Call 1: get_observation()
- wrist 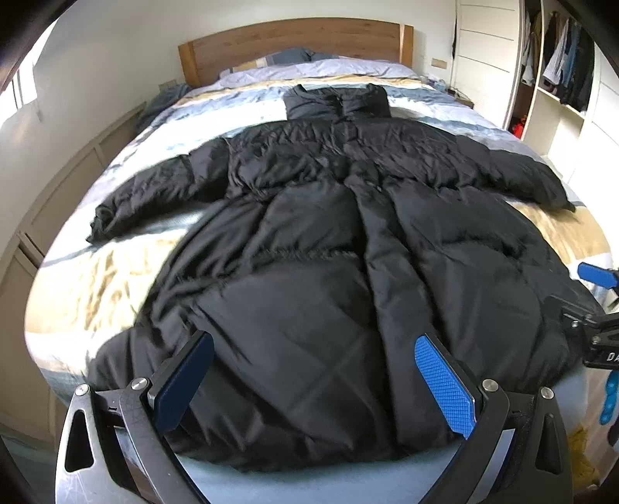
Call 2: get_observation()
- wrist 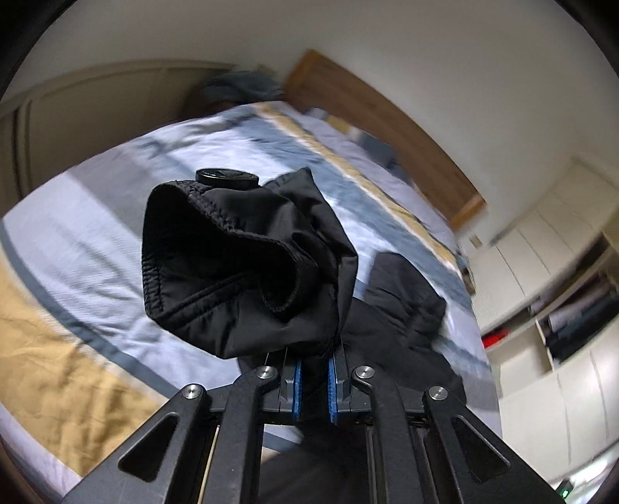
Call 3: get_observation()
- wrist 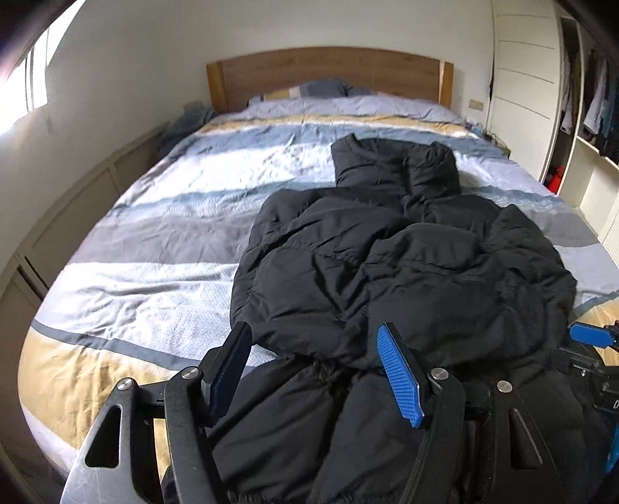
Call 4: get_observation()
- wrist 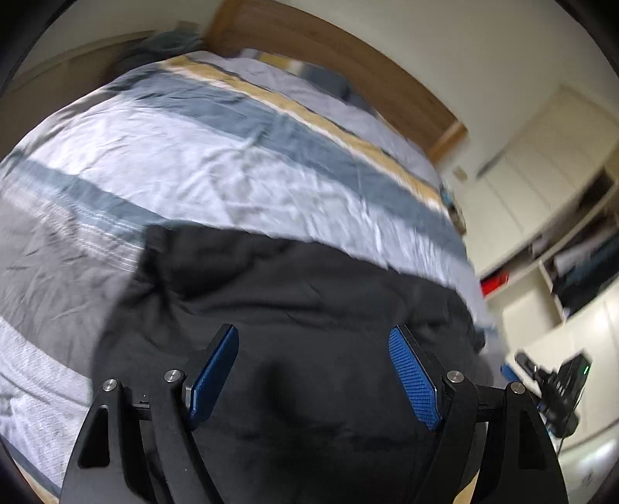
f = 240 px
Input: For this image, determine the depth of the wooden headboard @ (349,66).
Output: 1044 millimeters
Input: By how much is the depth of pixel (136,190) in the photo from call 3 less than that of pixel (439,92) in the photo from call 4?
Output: 521 millimeters
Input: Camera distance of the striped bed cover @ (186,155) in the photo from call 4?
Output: 393 millimeters
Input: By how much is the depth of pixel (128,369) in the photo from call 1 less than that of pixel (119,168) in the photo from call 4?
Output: 166 millimeters
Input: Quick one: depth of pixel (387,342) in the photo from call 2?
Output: 464 millimeters
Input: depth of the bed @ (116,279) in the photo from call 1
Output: 292 millimeters
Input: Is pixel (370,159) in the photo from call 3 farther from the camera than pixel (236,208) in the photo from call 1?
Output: Yes
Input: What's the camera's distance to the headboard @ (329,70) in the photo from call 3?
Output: 1254 millimeters
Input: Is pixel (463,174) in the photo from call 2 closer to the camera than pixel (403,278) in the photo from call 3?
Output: No
